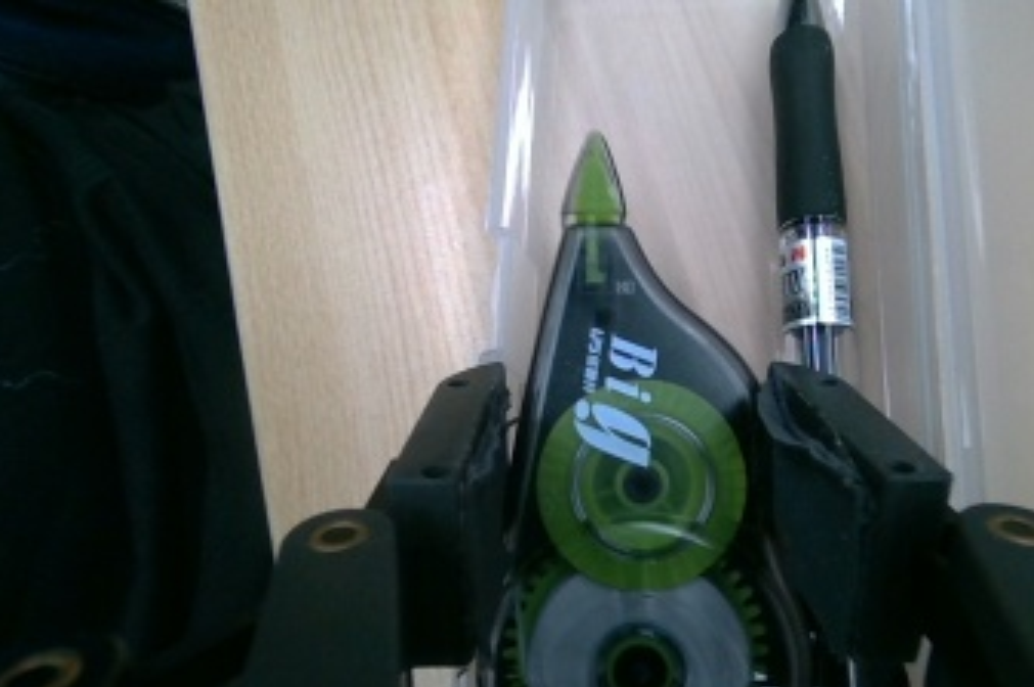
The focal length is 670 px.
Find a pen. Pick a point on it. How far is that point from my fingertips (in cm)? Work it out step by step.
Where the fingertips would meet: pixel (631, 406), depth ≈ 11.2 cm
Pen: pixel (808, 157), depth ≈ 12.2 cm
Ahead = object depth − fingertip depth = 12.2 − 11.2 = 1.0 cm
Right of the fingertips ≈ 3.3 cm
Down from the fingertips ≈ -4.5 cm
Distance = √(ahead² + right² + down²) = √(1.0² + 3.3² + (-4.5)²) = 5.7 cm
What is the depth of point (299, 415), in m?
0.135
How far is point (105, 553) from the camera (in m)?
0.153
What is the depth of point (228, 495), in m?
0.171
